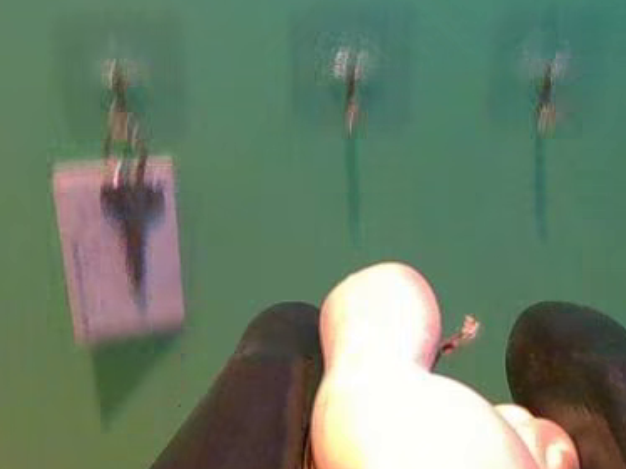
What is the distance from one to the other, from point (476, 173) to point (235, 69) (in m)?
0.12

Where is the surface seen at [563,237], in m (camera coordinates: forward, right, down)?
(0.345, 0.130, 0.001)

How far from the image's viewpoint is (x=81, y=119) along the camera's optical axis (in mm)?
324

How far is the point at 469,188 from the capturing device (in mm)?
337

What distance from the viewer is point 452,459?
0.06 m

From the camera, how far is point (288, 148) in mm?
330

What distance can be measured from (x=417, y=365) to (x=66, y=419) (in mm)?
347

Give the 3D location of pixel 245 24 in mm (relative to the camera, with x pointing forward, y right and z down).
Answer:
(312, -29, -93)

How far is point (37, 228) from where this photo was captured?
13.40 inches

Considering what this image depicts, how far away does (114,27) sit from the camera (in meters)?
0.31

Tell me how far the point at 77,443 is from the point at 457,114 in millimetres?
269

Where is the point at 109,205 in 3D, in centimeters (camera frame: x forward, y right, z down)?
(31.9, -9.1, -1.3)

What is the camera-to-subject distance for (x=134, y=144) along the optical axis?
327 mm

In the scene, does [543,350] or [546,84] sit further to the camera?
[546,84]

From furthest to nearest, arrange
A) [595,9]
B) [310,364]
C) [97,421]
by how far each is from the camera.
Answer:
[97,421], [595,9], [310,364]

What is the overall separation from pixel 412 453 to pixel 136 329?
0.30 meters

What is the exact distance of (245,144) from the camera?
32.9 centimetres

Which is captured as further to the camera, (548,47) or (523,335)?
(548,47)

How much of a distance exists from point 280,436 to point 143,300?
0.28 metres

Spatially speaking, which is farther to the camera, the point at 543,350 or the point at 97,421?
the point at 97,421

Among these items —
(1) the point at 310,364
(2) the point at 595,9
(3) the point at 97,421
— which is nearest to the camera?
(1) the point at 310,364

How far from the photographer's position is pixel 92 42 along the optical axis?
0.31 metres

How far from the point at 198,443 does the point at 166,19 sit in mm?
276
